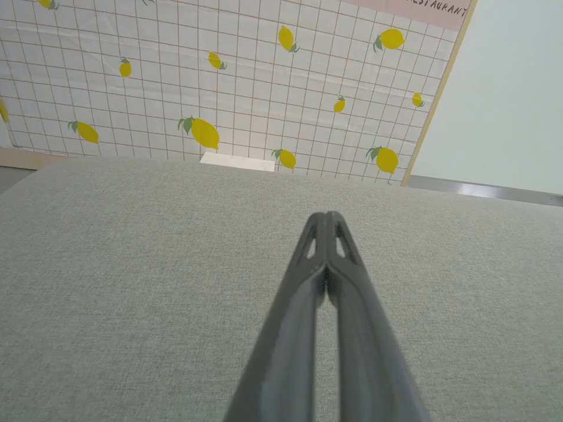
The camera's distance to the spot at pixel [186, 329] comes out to 8.1 inches.
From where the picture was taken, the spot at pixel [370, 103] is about 32.8 inches away.
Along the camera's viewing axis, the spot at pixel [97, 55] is 30.5 inches out.
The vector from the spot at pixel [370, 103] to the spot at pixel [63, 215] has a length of 31.2 inches.
